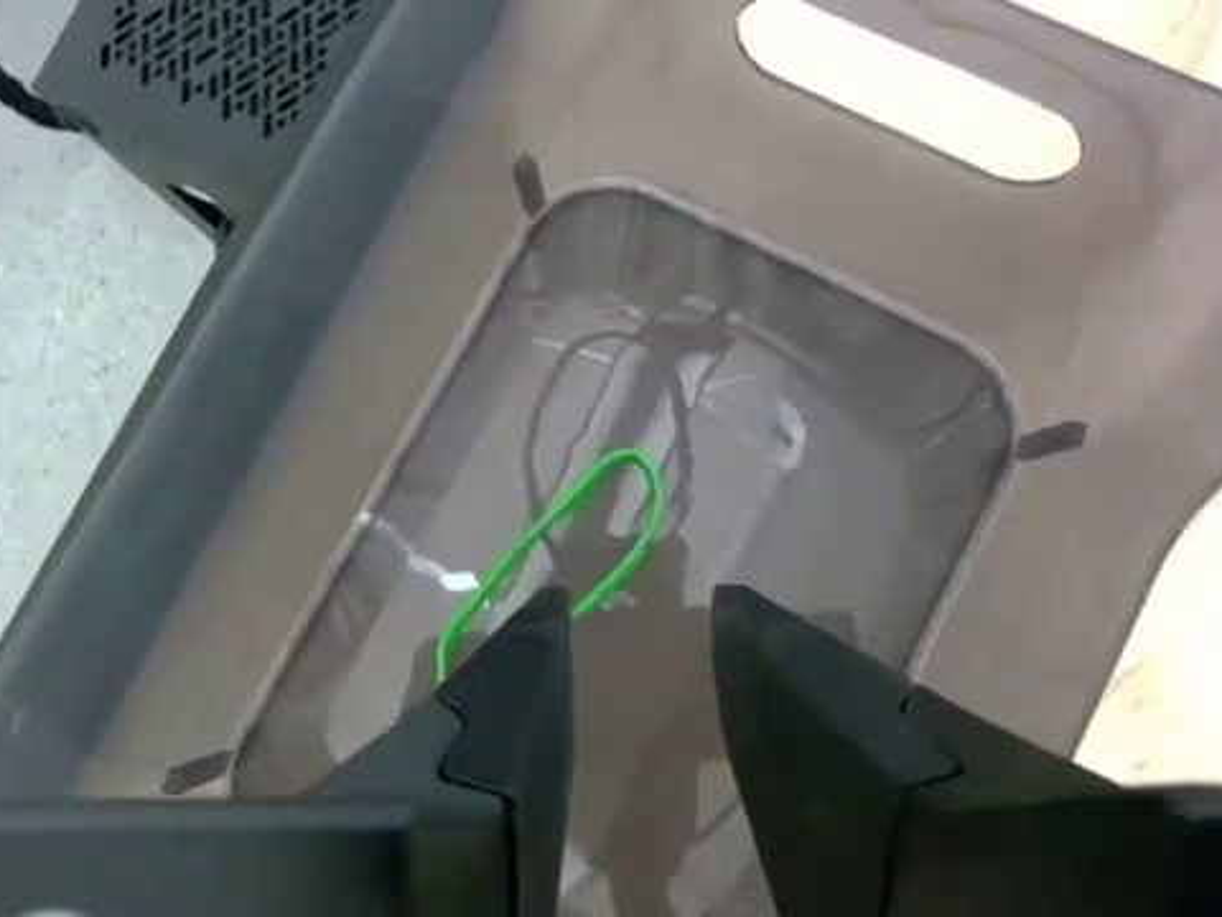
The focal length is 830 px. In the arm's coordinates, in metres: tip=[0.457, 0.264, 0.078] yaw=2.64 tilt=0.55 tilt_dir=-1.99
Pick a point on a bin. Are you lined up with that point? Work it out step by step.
Bin: at (1164, 436)
Where the gripper would land: (624, 620)
Offset right in the picture: about 0.119 m
Offset up in the picture: about 0.038 m
Picture right, in the arm's axes = (cos(yaw), sin(yaw)) = (cos(2.64), sin(2.64)) = (-0.877, 0.481)
Picture up, in the arm's axes = (-sin(yaw), cos(yaw)) = (-0.481, -0.877)
Move = offset right * picture right + offset up * picture up = 0.119 * (-0.877, 0.481) + 0.038 * (-0.481, -0.877) = (-0.123, 0.024) m
Target = tip + move = (0.457, 0.264) + (-0.123, 0.024) = (0.334, 0.288) m
Distance to move = sqrt((-0.123)^2 + 0.024^2) = 0.125 m
Lined up (within 0.02 m)? 0.125 >= 0.02, so no
